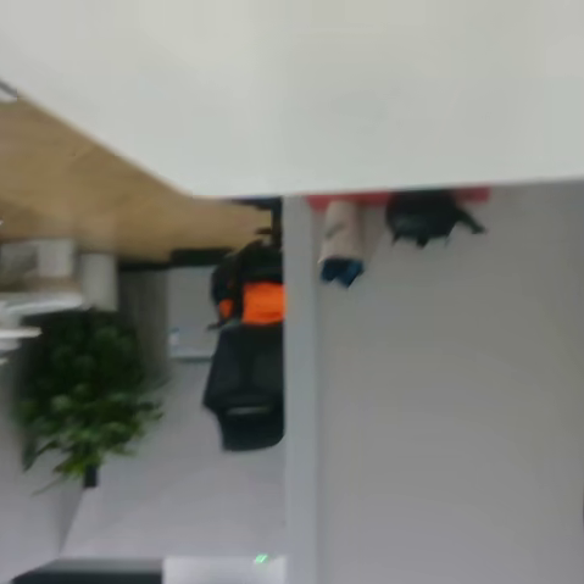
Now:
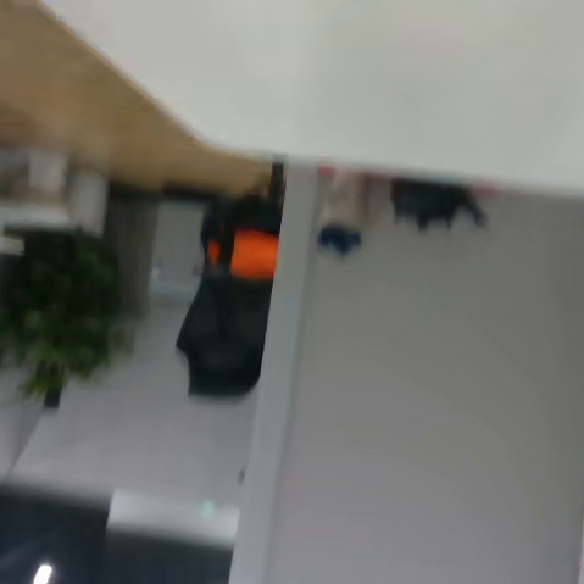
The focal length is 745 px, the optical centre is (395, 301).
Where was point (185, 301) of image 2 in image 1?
[206, 361]
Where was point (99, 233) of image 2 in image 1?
[113, 308]
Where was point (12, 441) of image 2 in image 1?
[58, 527]
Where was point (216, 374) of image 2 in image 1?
[245, 426]
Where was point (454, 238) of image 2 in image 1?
[453, 250]
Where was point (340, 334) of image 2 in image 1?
[357, 365]
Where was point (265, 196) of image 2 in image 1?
[267, 246]
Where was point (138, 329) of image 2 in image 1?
[164, 396]
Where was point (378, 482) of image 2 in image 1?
[418, 505]
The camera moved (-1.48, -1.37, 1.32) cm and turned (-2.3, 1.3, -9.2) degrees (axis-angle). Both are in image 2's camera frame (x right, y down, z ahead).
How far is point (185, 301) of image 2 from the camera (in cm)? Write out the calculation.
Same point in image 1: (206, 361)
Lens distortion: small
Corrected for the turn = (206, 361) rotated by (2.3, -1.3, 9.2) degrees = (183, 299)
Shift in x = 183 − 185 = -2 px, too small to triangulate
Estimated depth ≈ 486.8 cm
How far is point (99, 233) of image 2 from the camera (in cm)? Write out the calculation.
Same point in image 1: (113, 308)
Lens distortion: small
Corrected for the turn = (113, 308) rotated by (2.3, -1.3, 9.2) degrees = (98, 231)
Shift in y = 231 − 233 = -2 px, too small to triangulate
Estimated depth ≈ 470.6 cm
